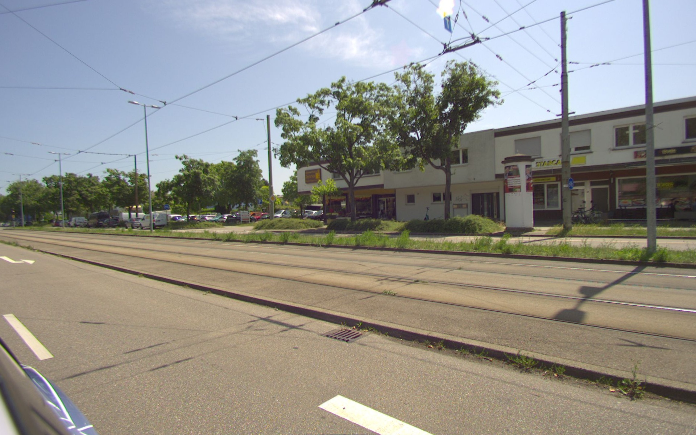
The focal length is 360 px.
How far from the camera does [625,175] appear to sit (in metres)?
23.6

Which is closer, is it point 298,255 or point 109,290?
point 109,290

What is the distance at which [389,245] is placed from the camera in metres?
12.9

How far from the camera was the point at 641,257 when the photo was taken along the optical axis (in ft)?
27.1

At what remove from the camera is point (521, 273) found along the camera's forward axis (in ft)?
25.9

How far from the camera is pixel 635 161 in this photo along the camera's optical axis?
21737mm

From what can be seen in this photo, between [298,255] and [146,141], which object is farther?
[146,141]

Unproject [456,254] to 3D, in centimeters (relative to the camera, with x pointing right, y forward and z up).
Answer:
(348, 1102, -114)

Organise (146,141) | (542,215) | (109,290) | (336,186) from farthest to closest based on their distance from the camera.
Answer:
(336,186), (146,141), (542,215), (109,290)

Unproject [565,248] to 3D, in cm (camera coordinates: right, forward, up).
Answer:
(606, 983, -86)

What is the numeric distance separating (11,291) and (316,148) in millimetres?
20401

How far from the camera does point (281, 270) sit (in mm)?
9605

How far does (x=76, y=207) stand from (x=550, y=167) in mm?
88812

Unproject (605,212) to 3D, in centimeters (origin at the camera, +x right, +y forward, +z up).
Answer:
(1824, 2506, 27)

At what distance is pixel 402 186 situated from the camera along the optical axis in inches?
1271

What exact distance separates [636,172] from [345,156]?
20019 mm

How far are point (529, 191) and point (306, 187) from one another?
25452 millimetres

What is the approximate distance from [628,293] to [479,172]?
2315 centimetres

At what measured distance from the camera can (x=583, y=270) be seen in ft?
26.0

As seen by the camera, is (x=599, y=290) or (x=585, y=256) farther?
(x=585, y=256)

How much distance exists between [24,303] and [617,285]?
10.8 meters

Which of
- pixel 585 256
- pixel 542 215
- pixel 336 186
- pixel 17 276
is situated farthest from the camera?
pixel 336 186

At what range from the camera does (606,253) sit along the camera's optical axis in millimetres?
9103
